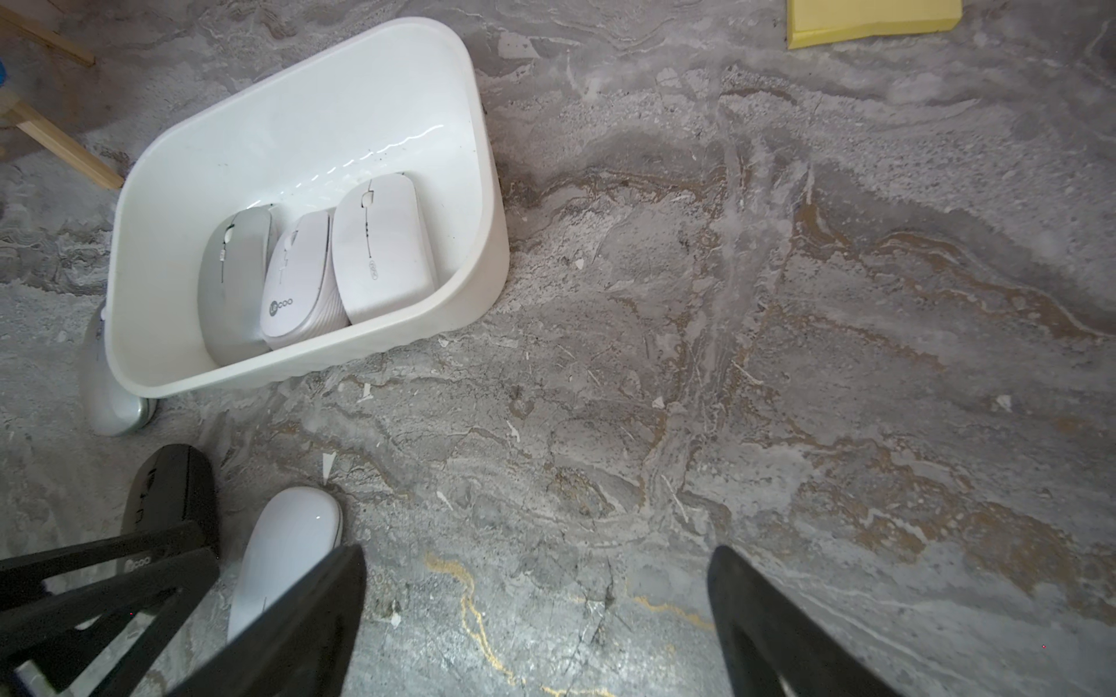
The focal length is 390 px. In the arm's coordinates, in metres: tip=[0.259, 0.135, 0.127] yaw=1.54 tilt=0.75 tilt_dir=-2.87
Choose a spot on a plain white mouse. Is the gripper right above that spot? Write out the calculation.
Plain white mouse: pixel (384, 248)
Spot straight below the gripper: (599, 503)
Error right in the picture ≈ -0.117 m
Error up in the picture ≈ 0.132 m
Picture right, in the arm's axes = (cos(yaw), sin(yaw)) = (cos(1.54), sin(1.54)) = (0.031, 1.000)
Picture up, in the arm's axes = (-sin(yaw), cos(yaw)) = (-1.000, 0.031)
Move = error right × picture right + error up × picture up = -0.117 × (0.031, 1.000) + 0.132 × (-1.000, 0.031) = (-0.136, -0.113) m
Goal = tip + move = (0.259, 0.135) + (-0.136, -0.113) = (0.123, 0.022) m
Length of the move = √((-0.136)² + (-0.113)²) = 0.177 m
Lined up (within 0.02 m)? 0.177 ≥ 0.02, so no
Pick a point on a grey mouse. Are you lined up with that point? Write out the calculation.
Grey mouse: pixel (236, 283)
Spot straight below the gripper: (599, 503)
Error right in the picture ≈ -0.242 m
Error up in the picture ≈ 0.128 m
Picture right, in the arm's axes = (cos(yaw), sin(yaw)) = (cos(1.54), sin(1.54)) = (0.031, 1.000)
Picture up, in the arm's axes = (-sin(yaw), cos(yaw)) = (-1.000, 0.031)
Move = error right × picture right + error up × picture up = -0.242 × (0.031, 1.000) + 0.128 × (-1.000, 0.031) = (-0.136, -0.238) m
Goal = tip + move = (0.259, 0.135) + (-0.136, -0.238) = (0.123, -0.103) m
Length of the move = √((-0.136)² + (-0.238)²) = 0.274 m
Lined up (within 0.02 m)? 0.274 ≥ 0.02, so no
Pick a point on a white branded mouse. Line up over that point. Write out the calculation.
White branded mouse: pixel (300, 283)
Spot straight below the gripper: (599, 503)
Error right in the picture ≈ -0.175 m
Error up in the picture ≈ 0.117 m
Picture right, in the arm's axes = (cos(yaw), sin(yaw)) = (cos(1.54), sin(1.54)) = (0.031, 1.000)
Picture up, in the arm's axes = (-sin(yaw), cos(yaw)) = (-1.000, 0.031)
Move = error right × picture right + error up × picture up = -0.175 × (0.031, 1.000) + 0.117 × (-1.000, 0.031) = (-0.122, -0.171) m
Goal = tip + move = (0.259, 0.135) + (-0.122, -0.171) = (0.137, -0.036) m
Length of the move = √((-0.122)² + (-0.171)²) = 0.210 m
Lined up to begin with (within 0.02 m)? 0.210 ≥ 0.02, so no
